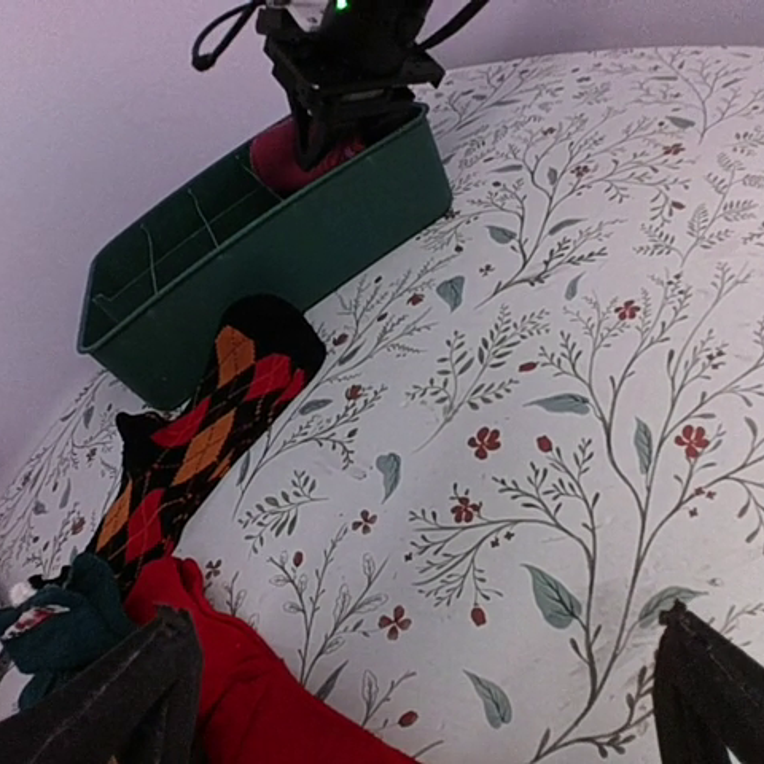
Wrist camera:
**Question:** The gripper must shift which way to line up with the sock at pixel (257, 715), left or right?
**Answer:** left

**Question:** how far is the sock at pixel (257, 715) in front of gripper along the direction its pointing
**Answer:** approx. 1.6 inches

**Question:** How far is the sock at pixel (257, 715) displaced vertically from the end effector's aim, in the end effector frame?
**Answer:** down: 4.5 inches

